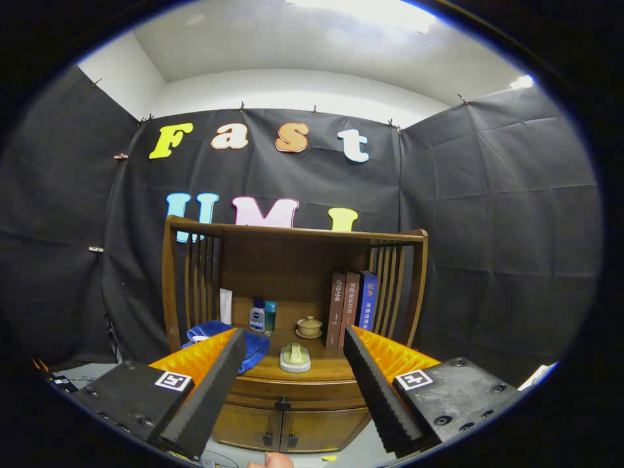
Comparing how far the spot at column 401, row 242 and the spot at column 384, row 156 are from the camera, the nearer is the spot at column 401, row 242.
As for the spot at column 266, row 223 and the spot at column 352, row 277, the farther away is the spot at column 266, row 223.
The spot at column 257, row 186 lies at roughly 1.100 meters from the camera.
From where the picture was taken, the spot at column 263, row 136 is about 1.168 meters away.
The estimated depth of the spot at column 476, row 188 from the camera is 0.757 meters.
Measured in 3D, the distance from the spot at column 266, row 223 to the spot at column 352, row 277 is 0.625 meters.
